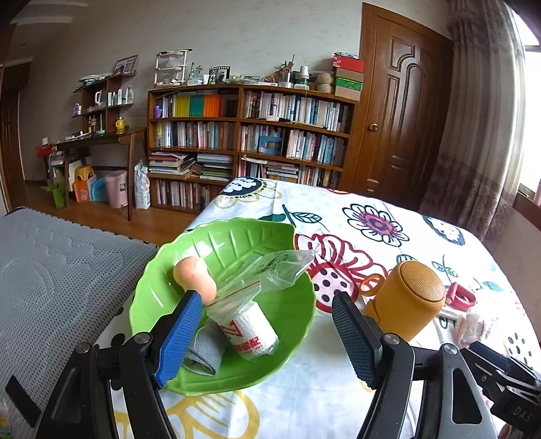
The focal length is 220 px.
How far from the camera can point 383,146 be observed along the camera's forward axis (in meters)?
1.577

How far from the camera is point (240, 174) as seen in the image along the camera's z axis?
1652mm

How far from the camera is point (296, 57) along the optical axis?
134.2 cm

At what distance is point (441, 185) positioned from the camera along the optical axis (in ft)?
4.360

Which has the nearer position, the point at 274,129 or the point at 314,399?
the point at 314,399

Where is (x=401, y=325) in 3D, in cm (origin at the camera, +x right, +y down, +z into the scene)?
(12.8, 10.0, 16.9)

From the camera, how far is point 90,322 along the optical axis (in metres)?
0.416

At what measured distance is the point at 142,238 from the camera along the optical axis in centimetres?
143.9

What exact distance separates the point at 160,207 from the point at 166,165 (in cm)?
42.9

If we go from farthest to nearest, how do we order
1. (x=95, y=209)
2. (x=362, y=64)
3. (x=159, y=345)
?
1. (x=95, y=209)
2. (x=362, y=64)
3. (x=159, y=345)

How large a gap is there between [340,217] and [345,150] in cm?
121.0

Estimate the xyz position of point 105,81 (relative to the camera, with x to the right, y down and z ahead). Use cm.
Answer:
(-157.3, -138.4, 137.5)

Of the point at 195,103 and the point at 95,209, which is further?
the point at 95,209

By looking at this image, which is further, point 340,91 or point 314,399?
point 340,91

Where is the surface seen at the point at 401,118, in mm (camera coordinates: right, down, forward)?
(1063, -846, 1447)

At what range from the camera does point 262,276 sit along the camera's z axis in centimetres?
20.1

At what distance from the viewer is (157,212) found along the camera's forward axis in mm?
1796

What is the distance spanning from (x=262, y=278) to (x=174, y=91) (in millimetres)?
1813

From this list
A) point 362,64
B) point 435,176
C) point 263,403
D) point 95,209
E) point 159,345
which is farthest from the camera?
point 95,209

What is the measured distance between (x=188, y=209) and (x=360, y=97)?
1691 mm

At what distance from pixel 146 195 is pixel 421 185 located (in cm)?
244.2

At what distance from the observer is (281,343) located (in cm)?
16.3

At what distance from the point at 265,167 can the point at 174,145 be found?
794mm
